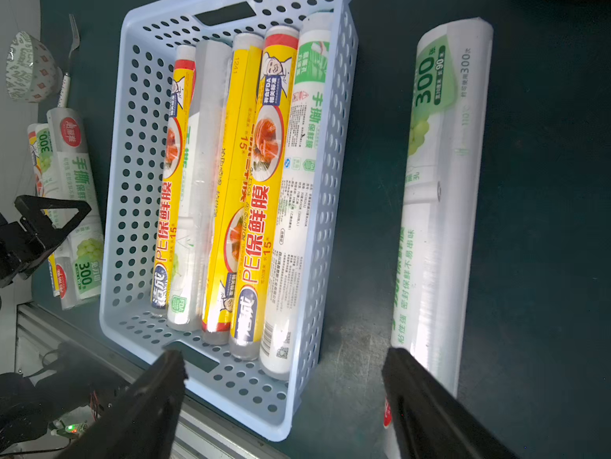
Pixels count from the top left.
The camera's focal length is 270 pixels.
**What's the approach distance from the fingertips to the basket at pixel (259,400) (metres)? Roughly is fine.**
Approximately 0.08 m.

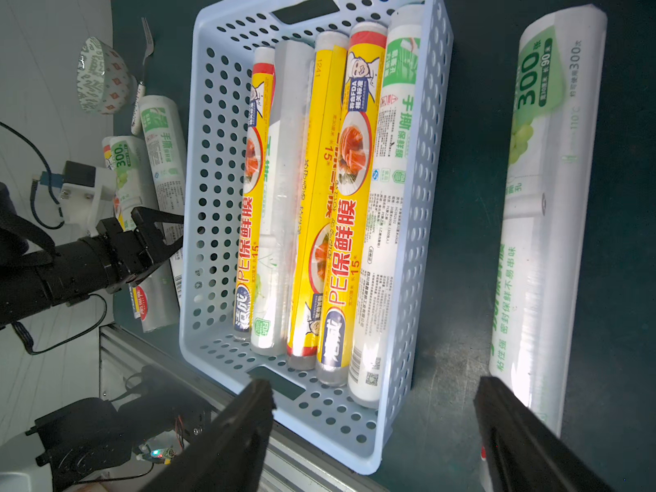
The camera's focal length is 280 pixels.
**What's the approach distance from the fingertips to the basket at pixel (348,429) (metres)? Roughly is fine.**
Approximately 0.07 m.

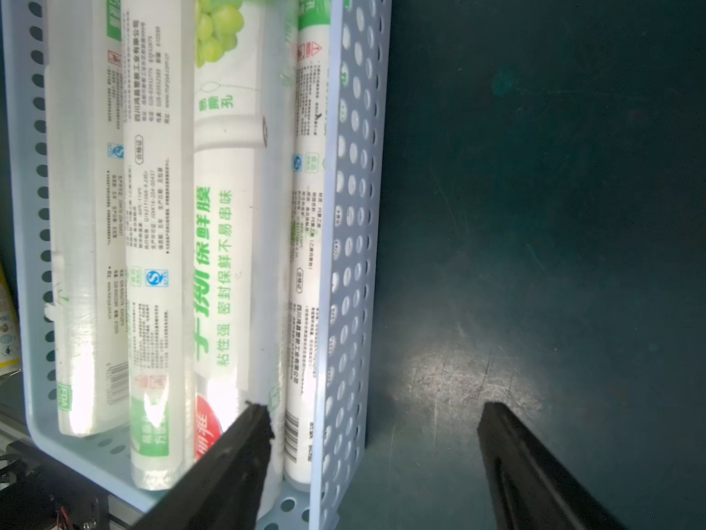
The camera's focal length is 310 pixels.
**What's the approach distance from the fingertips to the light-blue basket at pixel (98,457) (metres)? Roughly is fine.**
Approximately 0.07 m.

